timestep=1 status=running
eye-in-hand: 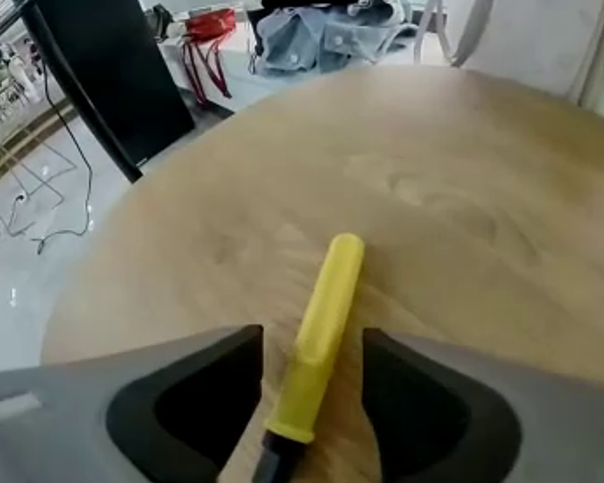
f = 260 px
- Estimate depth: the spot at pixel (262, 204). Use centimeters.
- 17.3 cm
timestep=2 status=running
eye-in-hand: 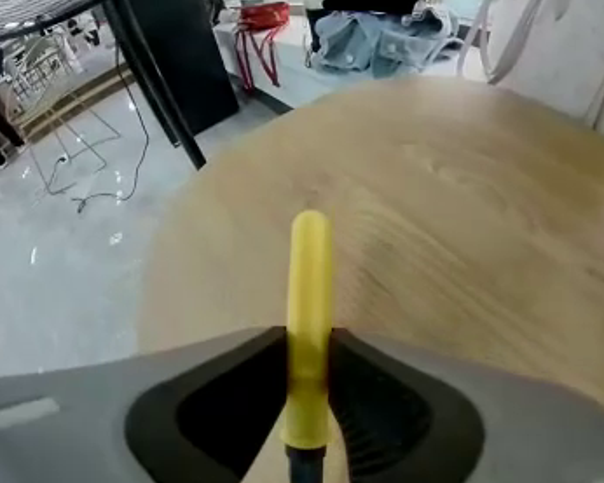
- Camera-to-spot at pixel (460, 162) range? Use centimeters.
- 20.8 cm
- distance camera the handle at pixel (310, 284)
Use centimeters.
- 11.5 cm
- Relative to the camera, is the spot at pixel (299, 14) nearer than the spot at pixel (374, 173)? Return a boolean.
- false
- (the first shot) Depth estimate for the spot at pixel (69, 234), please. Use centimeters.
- 94.2 cm
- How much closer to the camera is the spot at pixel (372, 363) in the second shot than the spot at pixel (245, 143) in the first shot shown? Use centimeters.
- 13.7 cm
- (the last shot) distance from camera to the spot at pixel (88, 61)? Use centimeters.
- 217.9 cm
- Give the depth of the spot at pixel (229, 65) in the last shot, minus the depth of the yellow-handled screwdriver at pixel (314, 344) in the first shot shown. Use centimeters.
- 113.6 cm
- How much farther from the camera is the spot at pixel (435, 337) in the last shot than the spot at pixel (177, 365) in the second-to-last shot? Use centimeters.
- 6.5 cm
